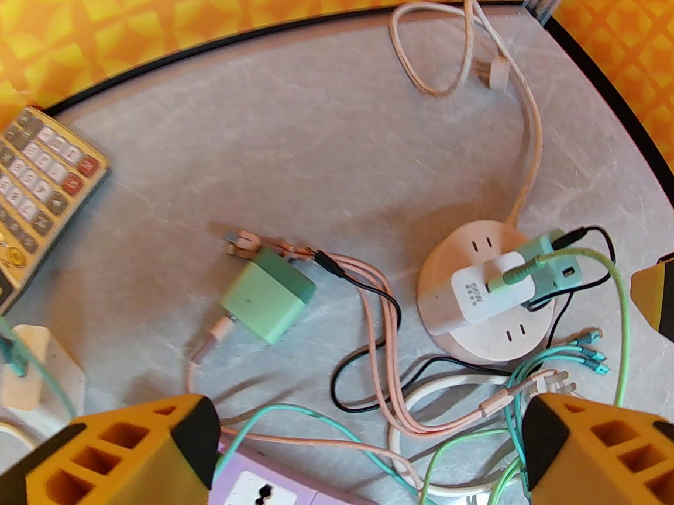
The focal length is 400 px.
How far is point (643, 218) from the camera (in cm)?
36.6
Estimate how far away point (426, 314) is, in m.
0.25
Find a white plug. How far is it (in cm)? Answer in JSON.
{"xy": [460, 302], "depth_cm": 19.9}
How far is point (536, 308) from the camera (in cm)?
25.1
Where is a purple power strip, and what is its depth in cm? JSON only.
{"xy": [249, 470], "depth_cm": 17.7}
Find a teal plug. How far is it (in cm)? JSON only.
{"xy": [270, 294], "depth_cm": 22.2}
